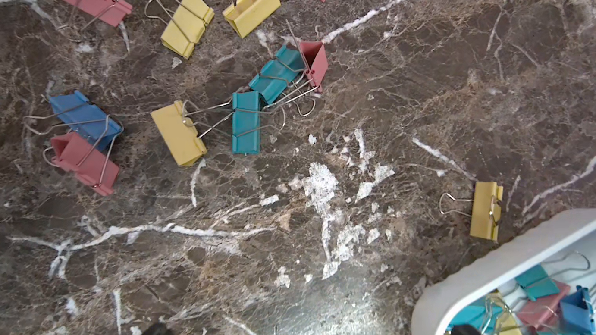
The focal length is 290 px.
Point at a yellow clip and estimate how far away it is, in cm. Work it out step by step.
Position in the image: (175, 126)
Edge pixels: (165, 106), (194, 162)
Apparent span = sqrt((194 - 165)^2 + (162 - 106)^2) = 63 px
Real span ≈ 5.2 cm
Distance = focal length * real span / apparent span = 290 * 5.2 / 63 = 23.9 cm
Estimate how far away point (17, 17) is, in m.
0.27
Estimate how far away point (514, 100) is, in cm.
30.2
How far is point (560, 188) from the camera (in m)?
0.30
